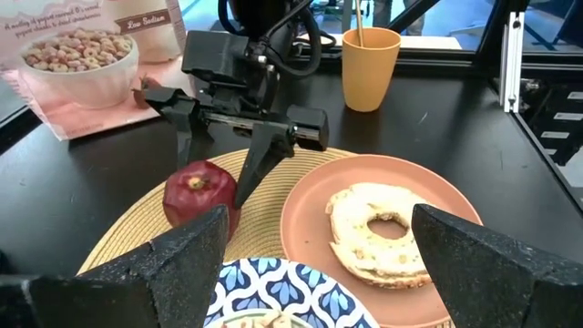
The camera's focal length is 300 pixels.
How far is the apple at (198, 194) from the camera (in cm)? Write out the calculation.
Actual size ~ 5.9 cm
Edges: (164, 186), (234, 204)
Size in pixels = sqrt((234 - 164)**2 + (204 - 186)**2) = 72 px
Distance from the camera = focal length * actual size / size in pixels = 300 * 5.9 / 72 = 24.6 cm
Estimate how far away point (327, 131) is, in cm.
27.5
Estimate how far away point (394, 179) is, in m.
0.332
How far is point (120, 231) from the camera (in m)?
0.301
